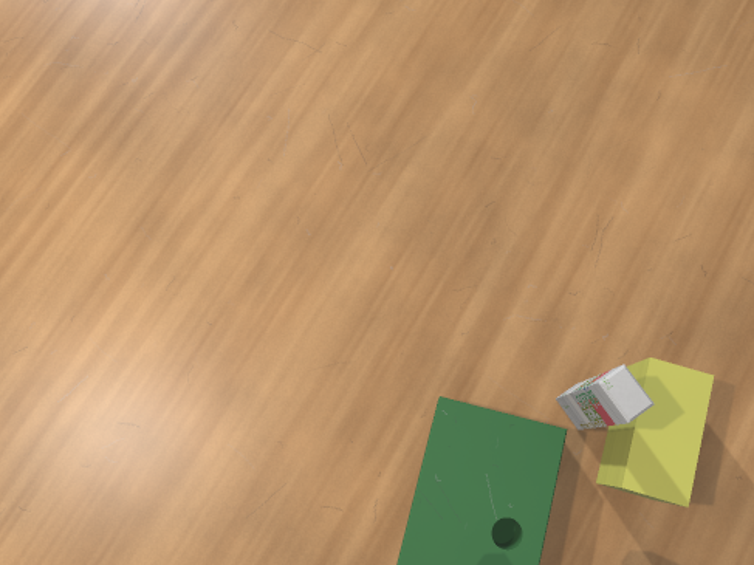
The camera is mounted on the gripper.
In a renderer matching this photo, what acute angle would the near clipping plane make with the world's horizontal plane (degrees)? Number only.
17

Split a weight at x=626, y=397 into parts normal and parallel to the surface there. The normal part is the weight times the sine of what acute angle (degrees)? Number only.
89

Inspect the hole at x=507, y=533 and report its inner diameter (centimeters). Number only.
1.1

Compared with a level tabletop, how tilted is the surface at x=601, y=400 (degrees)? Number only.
89

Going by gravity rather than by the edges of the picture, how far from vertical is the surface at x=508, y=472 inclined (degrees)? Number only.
90

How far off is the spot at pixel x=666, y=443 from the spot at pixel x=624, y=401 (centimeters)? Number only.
3.7

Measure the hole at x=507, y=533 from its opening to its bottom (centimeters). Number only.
1.5

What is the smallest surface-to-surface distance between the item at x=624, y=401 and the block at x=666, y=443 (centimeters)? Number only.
0.5

